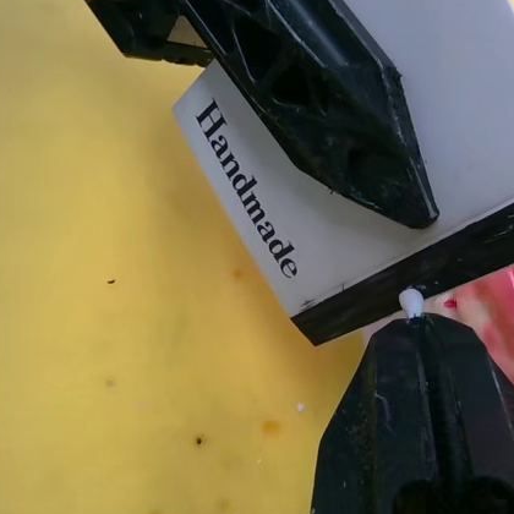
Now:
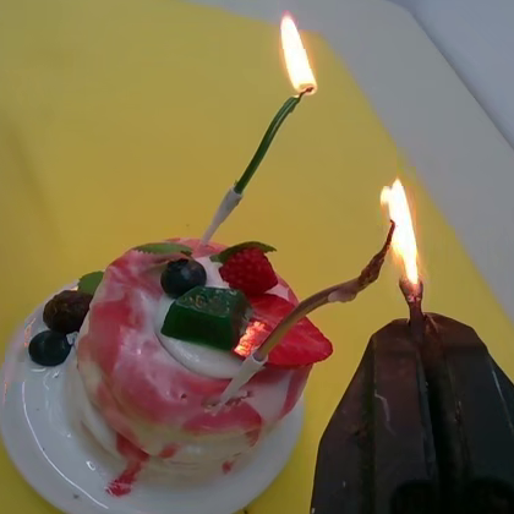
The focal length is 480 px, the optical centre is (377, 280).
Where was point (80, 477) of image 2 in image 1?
hidden
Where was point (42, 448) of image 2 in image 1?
hidden
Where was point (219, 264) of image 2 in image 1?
out of view
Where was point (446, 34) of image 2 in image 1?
out of view
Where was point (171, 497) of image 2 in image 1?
out of view
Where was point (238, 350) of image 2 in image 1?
out of view
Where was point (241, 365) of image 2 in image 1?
out of view
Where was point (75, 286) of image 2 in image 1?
hidden
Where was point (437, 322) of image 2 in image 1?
on the gripper
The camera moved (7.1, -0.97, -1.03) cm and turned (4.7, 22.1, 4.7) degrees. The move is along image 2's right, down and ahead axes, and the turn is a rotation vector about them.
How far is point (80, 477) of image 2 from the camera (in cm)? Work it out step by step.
In image 1: hidden, so can't triangulate
Depth ≈ 17.2 cm
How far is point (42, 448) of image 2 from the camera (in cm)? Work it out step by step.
In image 1: hidden, so can't triangulate
Depth ≈ 17.3 cm
